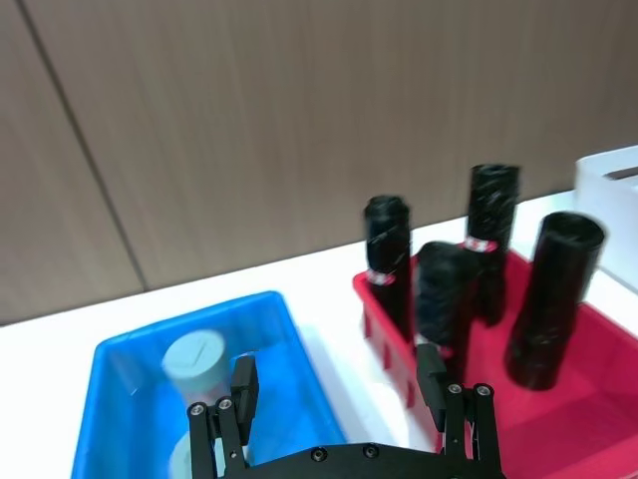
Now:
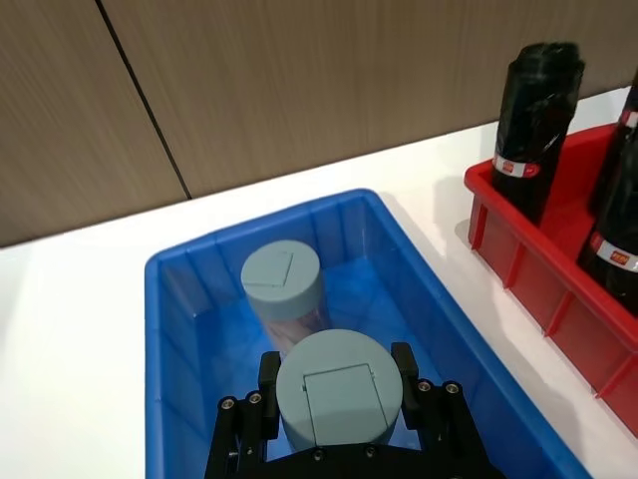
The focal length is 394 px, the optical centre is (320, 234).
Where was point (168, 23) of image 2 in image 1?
[137, 161]
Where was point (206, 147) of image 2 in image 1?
[163, 249]
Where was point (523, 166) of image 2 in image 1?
[383, 276]
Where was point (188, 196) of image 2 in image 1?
[145, 288]
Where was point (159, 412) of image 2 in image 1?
[85, 463]
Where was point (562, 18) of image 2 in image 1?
[445, 157]
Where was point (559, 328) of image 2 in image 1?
[412, 401]
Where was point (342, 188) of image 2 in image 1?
[273, 284]
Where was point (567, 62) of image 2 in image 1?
[397, 210]
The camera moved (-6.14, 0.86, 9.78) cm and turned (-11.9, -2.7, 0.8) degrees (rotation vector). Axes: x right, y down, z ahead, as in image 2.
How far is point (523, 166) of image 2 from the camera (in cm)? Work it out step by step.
Same point in image 1: (383, 276)
Lens distortion: small
Without the rotation = (383, 276) rotated by (11.9, 2.7, -0.8) degrees = (402, 193)
Disparity in x = 402 - 523 = -121 px
Pixels from centre = 402 - 320 = 82 px
Depth = (focal length × move right - pixels from centre × move ahead) / disparity = (394 × (-6.14) - 82 × 9.78) / (-121) = (-2419.16 - 801.96) / (-121) = -3221.12 / (-121) = 26.6 cm
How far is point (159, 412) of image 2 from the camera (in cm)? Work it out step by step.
Same point in image 1: (85, 463)
Lens distortion: small
Without the rotation = (85, 463) rotated by (11.9, 2.7, -0.8) degrees = (131, 363)
Disparity in y = 363 - 412 = -49 px
Pixels from centre = 363 - 234 = 129 px
Depth = (focal length × move down - pixels from centre × move ahead) / disparity = (394 × 0.86 - 129 × 9.78) / (-49) = (338.84 - 1261.62) / (-49) = -922.78 / (-49) = 18.8 cm
